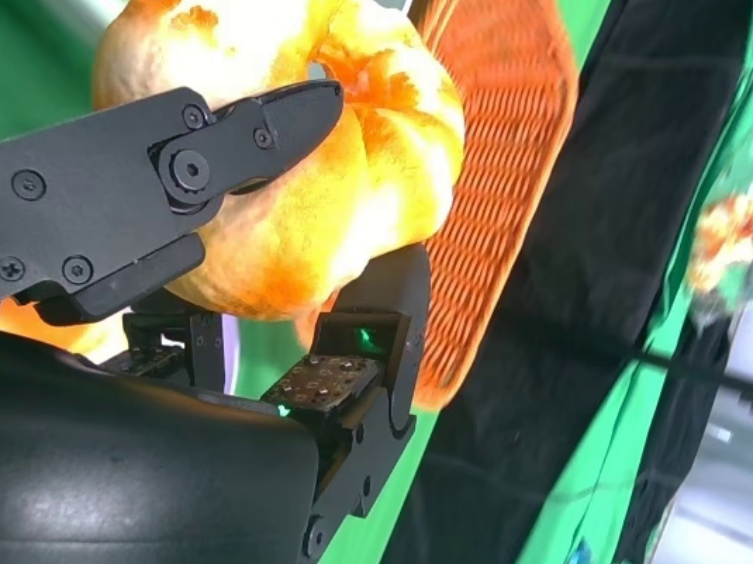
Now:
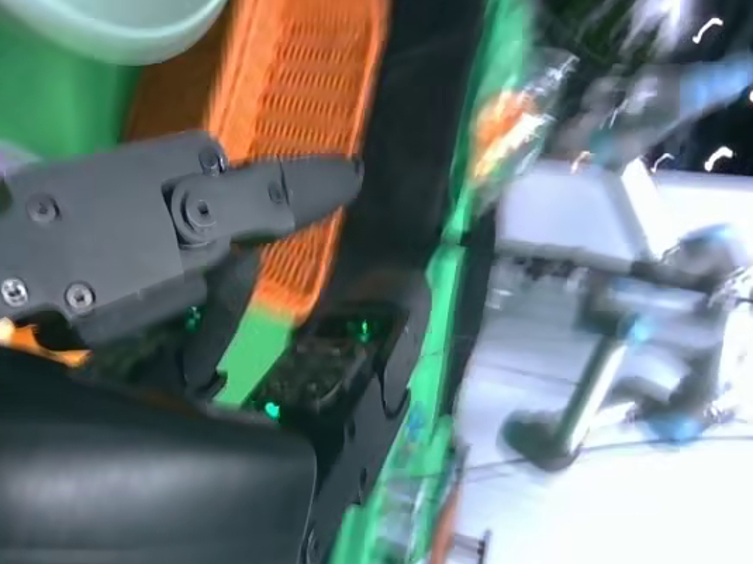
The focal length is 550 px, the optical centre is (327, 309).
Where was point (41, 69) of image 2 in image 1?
hidden
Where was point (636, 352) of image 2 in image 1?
out of view
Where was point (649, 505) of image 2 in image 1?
out of view
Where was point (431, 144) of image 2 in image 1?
[638, 248]
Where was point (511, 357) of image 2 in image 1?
[734, 514]
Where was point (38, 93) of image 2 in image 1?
hidden
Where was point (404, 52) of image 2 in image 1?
[618, 150]
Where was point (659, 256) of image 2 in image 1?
out of view
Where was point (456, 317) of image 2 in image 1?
[653, 449]
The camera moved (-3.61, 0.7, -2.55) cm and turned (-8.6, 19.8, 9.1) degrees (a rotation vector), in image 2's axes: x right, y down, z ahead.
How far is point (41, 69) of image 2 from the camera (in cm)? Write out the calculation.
In image 1: hidden, so can't triangulate
Depth by eye ≈ 26.5 cm
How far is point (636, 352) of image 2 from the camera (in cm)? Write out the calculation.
In image 1: out of view, so can't triangulate
Depth by eye ≈ 159.4 cm
